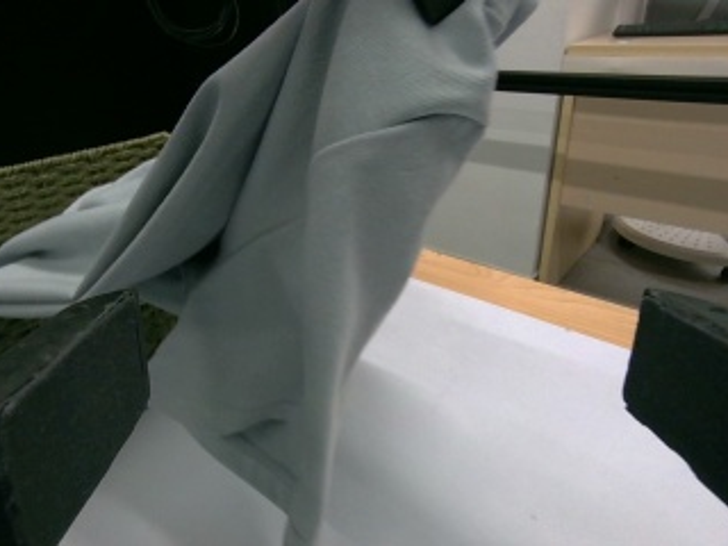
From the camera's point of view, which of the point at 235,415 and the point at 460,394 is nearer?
the point at 235,415

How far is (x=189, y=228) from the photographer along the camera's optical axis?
0.19m

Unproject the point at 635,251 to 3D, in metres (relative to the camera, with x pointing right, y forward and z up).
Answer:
(0.965, 1.799, 0.077)

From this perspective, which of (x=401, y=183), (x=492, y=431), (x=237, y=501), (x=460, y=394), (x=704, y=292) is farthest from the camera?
(x=704, y=292)

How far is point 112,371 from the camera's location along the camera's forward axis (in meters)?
0.08

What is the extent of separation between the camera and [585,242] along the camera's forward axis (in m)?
1.78

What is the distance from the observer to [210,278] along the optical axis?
0.20 metres

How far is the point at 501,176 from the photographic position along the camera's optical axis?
1422mm

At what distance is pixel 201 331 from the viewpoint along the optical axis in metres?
0.21

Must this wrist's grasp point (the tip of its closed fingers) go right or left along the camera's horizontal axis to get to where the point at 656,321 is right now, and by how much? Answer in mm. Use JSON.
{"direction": "right", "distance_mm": 47}

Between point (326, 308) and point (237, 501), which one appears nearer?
point (326, 308)

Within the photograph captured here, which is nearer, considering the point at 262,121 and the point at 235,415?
the point at 262,121

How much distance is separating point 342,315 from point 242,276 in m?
0.06

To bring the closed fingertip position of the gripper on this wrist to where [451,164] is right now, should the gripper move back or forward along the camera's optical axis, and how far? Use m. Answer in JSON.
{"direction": "forward", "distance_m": 0.034}

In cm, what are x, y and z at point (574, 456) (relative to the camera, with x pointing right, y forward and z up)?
(11.9, 28.5, -10.4)

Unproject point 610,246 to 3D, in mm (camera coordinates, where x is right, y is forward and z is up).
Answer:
(894, 1834, 95)

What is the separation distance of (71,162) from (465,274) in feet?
1.34

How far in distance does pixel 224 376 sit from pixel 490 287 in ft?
1.11

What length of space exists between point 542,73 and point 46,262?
99.3cm

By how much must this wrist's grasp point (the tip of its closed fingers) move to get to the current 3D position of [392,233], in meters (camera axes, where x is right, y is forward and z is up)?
(0.005, 0.037, 0.018)

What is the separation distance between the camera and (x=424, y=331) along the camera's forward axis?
0.40 meters

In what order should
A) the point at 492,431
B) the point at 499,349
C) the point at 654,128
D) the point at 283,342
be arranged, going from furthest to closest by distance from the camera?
1. the point at 654,128
2. the point at 499,349
3. the point at 492,431
4. the point at 283,342

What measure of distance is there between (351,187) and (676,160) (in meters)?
1.30

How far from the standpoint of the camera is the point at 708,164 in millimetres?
1153

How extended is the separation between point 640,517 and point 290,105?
0.839ft

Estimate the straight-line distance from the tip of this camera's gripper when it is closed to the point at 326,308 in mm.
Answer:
40

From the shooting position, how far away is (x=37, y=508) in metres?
0.06
